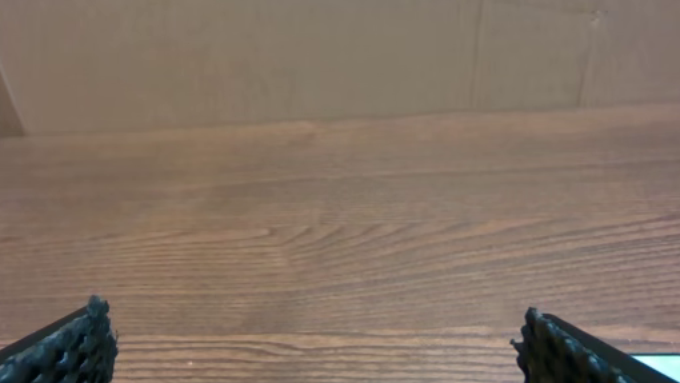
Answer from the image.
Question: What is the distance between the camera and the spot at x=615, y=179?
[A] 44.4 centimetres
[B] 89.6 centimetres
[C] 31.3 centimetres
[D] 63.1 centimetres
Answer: A

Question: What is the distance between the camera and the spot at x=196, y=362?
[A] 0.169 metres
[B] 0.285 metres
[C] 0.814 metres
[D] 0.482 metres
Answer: B

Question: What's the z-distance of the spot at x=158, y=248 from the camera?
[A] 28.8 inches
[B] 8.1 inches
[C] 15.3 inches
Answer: C

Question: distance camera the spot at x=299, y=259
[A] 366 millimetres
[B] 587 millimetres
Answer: A

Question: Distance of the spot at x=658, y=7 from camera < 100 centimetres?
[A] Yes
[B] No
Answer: A

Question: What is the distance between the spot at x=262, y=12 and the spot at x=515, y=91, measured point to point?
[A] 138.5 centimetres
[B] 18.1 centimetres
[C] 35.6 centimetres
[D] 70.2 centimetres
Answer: C

